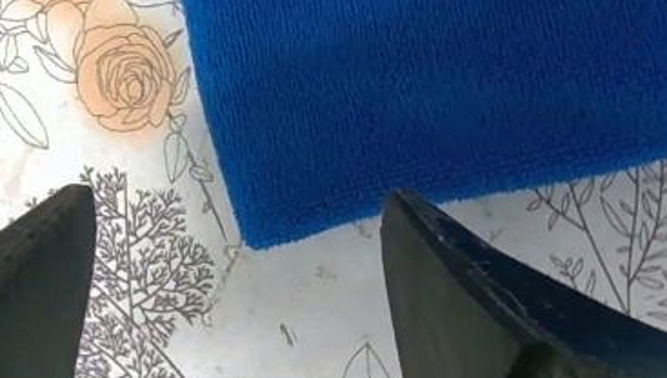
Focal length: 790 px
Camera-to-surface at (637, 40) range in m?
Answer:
0.159
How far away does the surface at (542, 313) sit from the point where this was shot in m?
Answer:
0.092
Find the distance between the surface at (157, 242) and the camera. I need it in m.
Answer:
0.193
